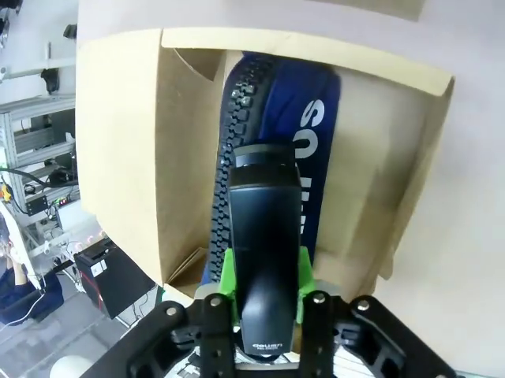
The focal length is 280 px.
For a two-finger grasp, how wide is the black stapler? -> ~26 millimeters
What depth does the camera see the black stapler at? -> ~105 millimeters
